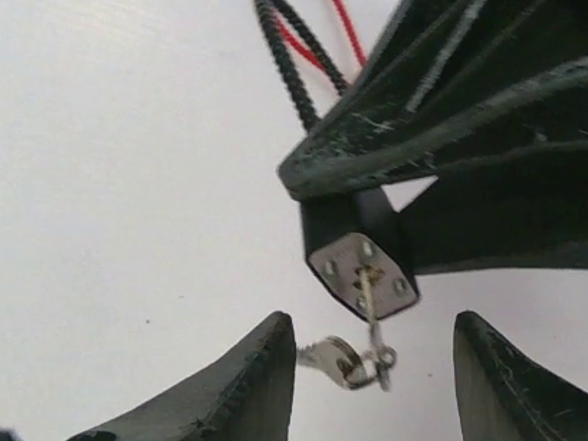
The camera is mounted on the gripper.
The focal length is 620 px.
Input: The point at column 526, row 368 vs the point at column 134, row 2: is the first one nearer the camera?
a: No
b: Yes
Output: b
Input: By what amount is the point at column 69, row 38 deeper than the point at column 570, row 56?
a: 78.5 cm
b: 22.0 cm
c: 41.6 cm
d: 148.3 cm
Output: b
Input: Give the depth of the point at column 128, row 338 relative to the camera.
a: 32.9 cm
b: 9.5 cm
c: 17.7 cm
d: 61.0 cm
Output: a
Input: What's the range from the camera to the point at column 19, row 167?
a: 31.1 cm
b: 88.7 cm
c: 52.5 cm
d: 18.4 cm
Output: a
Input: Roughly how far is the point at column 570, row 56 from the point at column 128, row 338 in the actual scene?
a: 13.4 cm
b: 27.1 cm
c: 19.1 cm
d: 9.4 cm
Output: b
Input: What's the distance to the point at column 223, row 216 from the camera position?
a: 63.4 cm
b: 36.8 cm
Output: b
